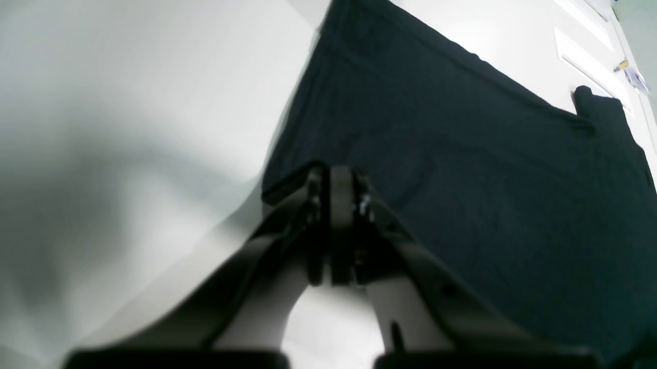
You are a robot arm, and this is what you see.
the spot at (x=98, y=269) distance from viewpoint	17 cm
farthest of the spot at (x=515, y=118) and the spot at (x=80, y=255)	the spot at (x=515, y=118)
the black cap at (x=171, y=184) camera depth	no black cap in this image
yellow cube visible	false
